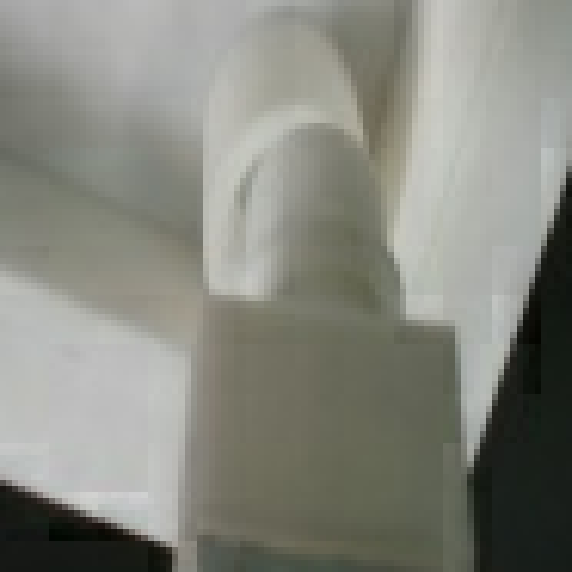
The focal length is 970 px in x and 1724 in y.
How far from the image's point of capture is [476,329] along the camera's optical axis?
0.18m

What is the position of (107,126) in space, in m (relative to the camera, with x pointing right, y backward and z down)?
(-0.036, -0.192, -0.018)

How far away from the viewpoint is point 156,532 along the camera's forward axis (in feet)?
0.61

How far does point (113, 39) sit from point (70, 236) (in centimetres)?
2.3

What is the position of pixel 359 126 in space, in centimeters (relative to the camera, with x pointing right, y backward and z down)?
(1.4, -18.4, -1.7)

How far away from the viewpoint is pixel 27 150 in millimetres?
192

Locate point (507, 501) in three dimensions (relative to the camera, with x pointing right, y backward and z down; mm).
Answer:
(53, -234, 29)

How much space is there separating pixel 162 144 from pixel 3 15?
0.03 meters

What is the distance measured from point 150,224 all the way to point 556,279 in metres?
0.09

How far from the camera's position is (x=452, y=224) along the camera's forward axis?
0.583 ft

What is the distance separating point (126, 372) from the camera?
0.590 feet

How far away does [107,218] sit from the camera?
19.3 cm

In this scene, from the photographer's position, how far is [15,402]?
0.18 metres

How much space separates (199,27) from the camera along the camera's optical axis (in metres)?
0.19

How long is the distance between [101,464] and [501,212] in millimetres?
79

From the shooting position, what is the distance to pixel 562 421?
0.748ft
